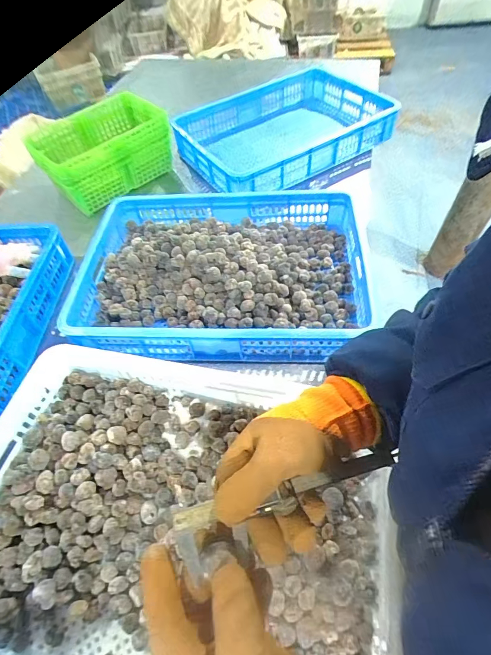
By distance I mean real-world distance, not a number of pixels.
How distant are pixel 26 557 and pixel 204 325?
43.5 cm

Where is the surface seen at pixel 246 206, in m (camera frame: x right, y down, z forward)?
(0.004, -0.287, 0.825)

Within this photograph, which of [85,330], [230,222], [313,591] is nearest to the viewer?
[313,591]

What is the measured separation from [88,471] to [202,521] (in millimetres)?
325

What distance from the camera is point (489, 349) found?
0.177m

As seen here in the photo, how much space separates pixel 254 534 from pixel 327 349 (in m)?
0.408

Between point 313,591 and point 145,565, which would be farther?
point 313,591

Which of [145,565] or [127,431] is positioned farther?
[127,431]

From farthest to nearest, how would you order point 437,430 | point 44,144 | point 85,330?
point 44,144 → point 85,330 → point 437,430

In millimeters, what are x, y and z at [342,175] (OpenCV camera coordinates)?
(276, -432, 990)

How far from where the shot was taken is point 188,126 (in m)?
1.039

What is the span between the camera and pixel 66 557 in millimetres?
475

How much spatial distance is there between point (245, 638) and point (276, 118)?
127.9 cm

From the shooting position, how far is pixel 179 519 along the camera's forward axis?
10.72 inches

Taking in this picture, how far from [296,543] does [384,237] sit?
180.8cm

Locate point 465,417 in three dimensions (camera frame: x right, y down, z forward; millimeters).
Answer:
(109, 44, 172)

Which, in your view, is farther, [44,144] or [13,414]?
[44,144]

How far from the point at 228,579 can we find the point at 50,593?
334 mm

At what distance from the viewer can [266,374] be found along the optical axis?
0.655 meters

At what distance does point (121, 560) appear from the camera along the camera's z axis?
0.474 meters

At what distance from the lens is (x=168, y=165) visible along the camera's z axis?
102.3cm

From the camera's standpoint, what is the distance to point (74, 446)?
54.0cm

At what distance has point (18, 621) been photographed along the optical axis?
1.458 feet
